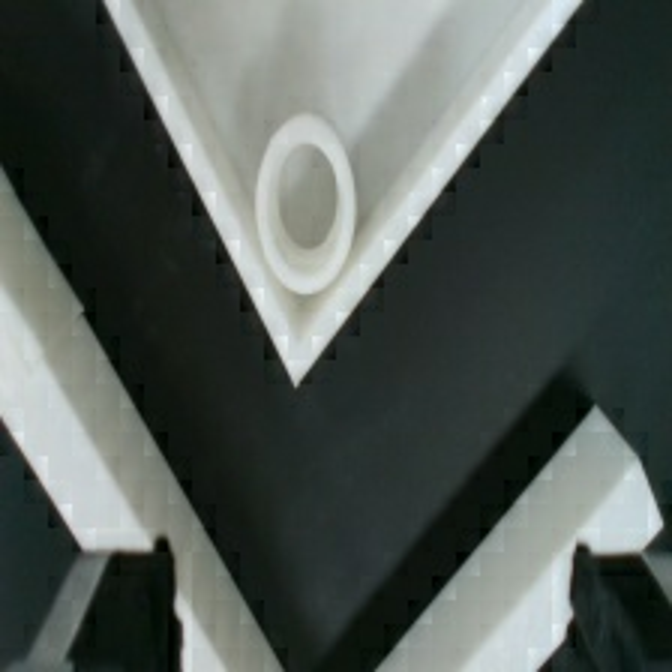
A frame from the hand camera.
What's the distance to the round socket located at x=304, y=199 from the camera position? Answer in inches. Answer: About 7 in from the camera.
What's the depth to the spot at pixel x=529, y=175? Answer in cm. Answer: 18 cm from the camera.
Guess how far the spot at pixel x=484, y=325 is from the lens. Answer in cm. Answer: Looks like 19 cm.
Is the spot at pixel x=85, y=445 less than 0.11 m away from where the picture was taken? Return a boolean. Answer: false
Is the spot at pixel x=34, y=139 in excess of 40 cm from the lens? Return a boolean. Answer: false
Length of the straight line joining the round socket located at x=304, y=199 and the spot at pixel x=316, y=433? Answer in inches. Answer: Around 2 in.
